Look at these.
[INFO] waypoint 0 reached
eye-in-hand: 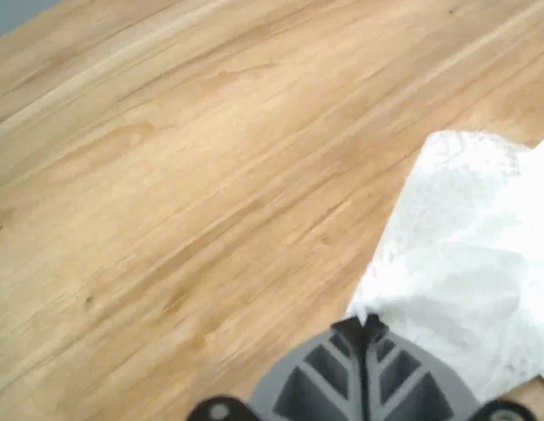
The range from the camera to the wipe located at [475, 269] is 12.5 cm.
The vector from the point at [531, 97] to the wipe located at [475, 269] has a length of 10.8 cm.
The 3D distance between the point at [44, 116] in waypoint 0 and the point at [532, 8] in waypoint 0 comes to 30.4 cm.
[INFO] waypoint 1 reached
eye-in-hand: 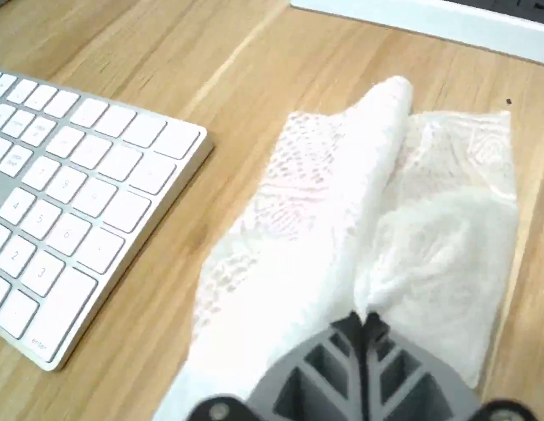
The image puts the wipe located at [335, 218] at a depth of 14.3 cm.
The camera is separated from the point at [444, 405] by 7.2 cm.
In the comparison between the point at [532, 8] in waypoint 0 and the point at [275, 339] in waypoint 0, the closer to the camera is the point at [275, 339] in waypoint 0.
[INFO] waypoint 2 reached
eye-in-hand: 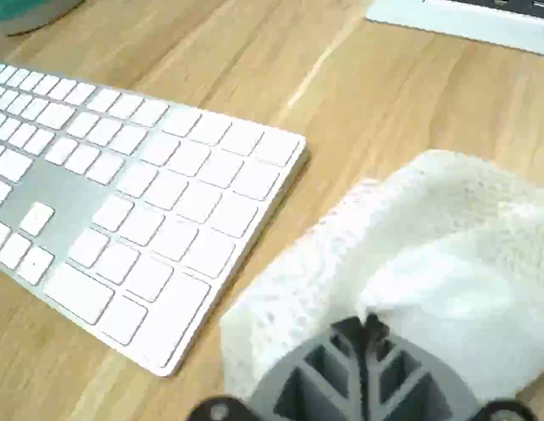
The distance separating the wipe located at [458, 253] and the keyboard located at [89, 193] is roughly 17.1 cm.
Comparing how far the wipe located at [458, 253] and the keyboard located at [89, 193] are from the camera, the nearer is the wipe.
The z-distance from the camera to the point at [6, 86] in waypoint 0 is 29.2 cm.
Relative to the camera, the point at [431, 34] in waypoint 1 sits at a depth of 20.8 cm.
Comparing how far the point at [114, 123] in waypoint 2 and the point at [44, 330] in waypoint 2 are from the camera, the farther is the point at [114, 123] in waypoint 2.
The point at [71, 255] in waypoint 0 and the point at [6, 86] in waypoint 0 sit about 18.0 cm from each other.
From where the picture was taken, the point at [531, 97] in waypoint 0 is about 17.6 cm away.
